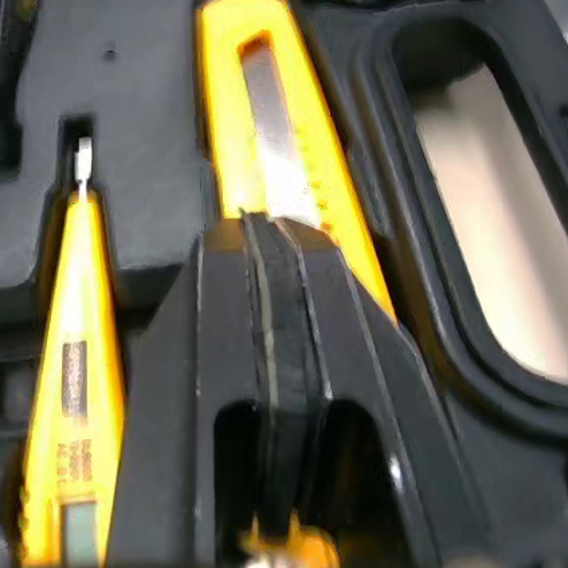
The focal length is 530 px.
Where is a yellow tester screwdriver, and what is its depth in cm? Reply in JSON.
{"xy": [78, 410], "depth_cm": 8.9}
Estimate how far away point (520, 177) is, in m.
0.12
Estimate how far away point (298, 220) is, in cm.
10.2
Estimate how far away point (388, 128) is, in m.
0.12
